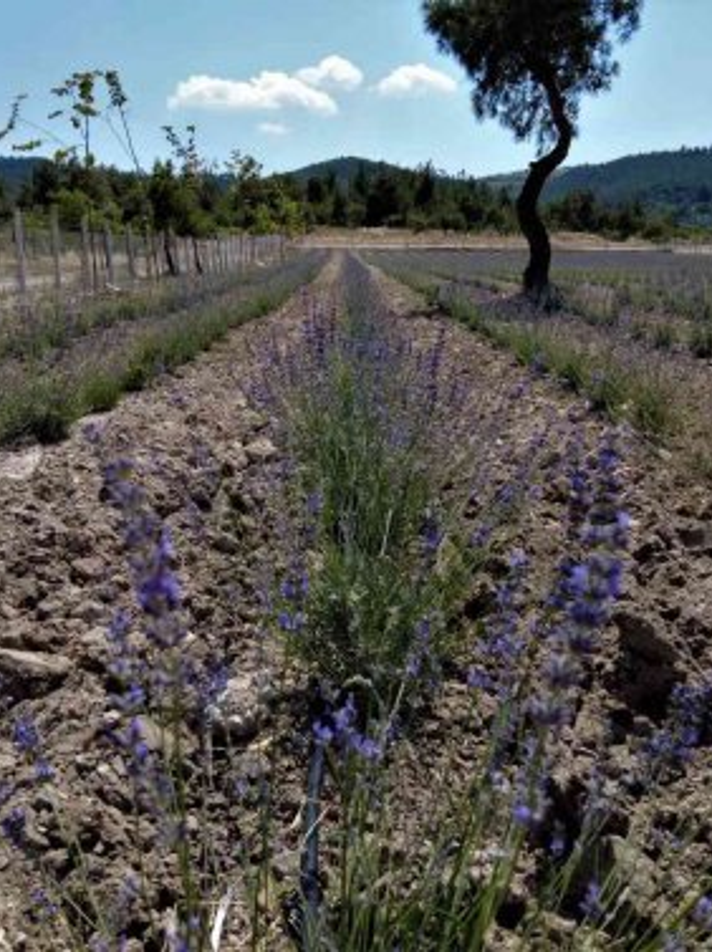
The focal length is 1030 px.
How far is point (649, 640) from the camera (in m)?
3.117
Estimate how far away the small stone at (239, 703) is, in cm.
275.6
